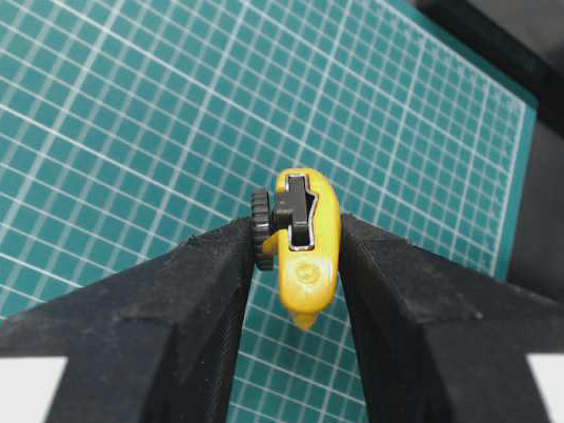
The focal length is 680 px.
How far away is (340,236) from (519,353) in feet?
0.202

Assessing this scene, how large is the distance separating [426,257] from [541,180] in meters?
0.271

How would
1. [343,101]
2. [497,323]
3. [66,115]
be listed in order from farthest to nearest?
[343,101], [66,115], [497,323]

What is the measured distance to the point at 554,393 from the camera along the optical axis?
8.0 cm

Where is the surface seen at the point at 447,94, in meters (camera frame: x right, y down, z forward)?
(0.082, -0.058, 0.338)

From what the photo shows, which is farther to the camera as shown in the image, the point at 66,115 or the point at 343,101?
the point at 343,101

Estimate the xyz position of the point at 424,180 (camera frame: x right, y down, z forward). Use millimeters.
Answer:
(67, -15, 324)

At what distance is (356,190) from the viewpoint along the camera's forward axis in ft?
0.994

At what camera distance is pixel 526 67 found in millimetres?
353

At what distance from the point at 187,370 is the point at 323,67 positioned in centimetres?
24.2

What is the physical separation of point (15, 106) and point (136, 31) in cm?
5.6

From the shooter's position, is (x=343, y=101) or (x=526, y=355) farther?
(x=343, y=101)

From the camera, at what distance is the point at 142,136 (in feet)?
0.848

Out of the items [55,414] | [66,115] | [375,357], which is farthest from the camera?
[66,115]

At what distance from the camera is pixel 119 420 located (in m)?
0.068

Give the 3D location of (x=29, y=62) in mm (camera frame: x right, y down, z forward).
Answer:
(-89, -53, 242)

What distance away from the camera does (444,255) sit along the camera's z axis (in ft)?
1.059

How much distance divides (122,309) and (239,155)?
19.4 centimetres

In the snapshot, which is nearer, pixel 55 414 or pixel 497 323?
pixel 55 414

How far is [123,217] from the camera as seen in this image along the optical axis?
25.0 centimetres

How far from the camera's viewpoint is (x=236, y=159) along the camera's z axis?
0.277 meters

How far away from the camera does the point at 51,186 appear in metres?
0.239

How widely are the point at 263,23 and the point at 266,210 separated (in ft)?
0.557
